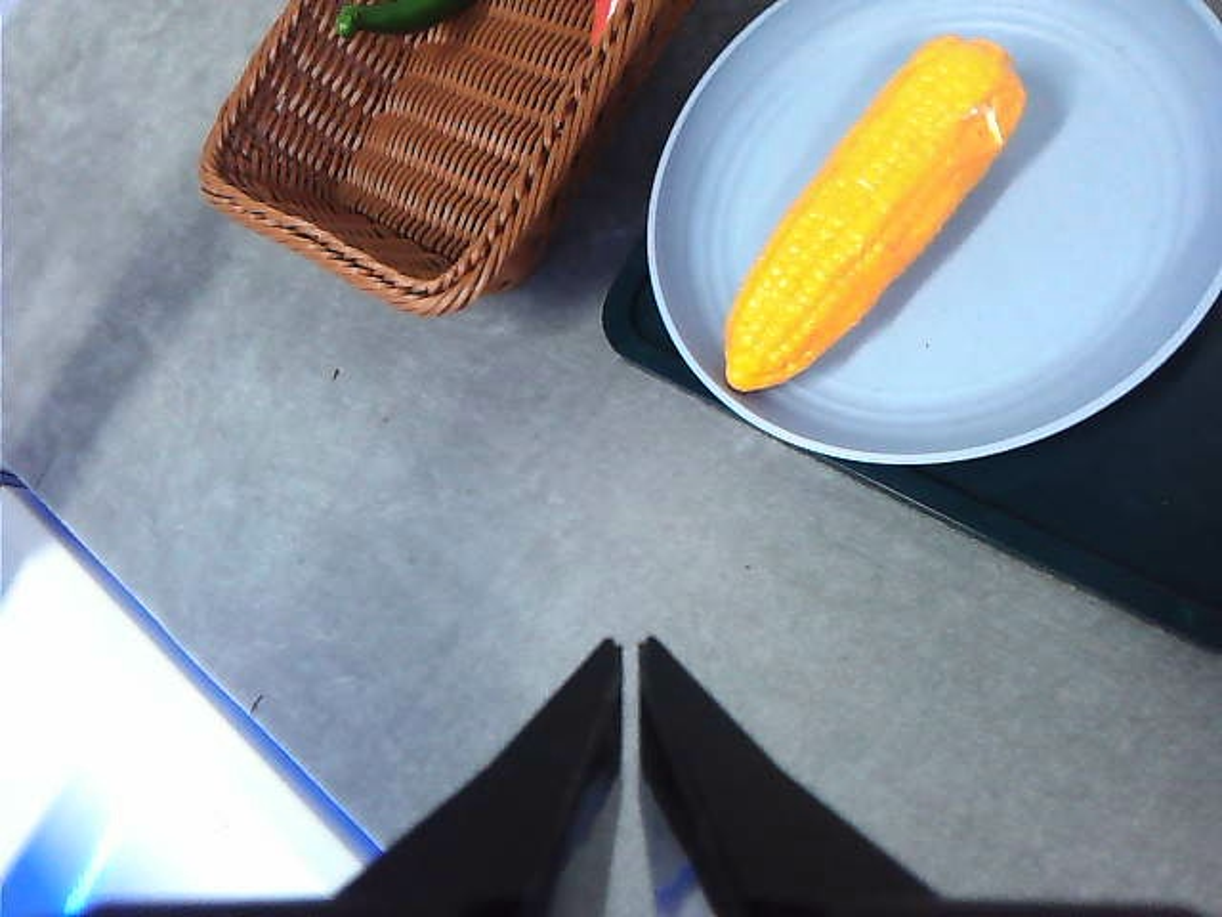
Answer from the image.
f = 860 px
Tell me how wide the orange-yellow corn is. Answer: ~4.3 centimeters
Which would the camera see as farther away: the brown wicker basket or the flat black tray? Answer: the brown wicker basket
